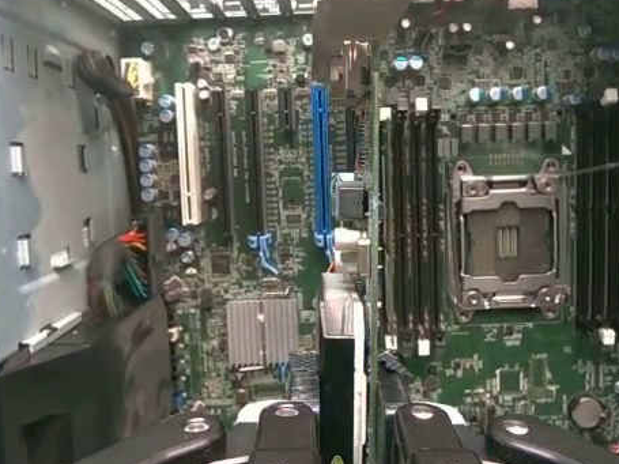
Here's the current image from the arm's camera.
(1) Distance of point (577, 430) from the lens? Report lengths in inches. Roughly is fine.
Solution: 14 in
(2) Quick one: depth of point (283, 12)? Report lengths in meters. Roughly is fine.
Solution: 0.31 m
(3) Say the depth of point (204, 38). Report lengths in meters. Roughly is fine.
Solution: 0.33 m
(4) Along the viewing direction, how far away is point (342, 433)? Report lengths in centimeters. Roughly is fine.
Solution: 12 cm
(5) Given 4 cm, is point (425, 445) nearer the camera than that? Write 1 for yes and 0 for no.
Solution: 0
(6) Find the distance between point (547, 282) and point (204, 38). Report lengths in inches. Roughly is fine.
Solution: 10 in
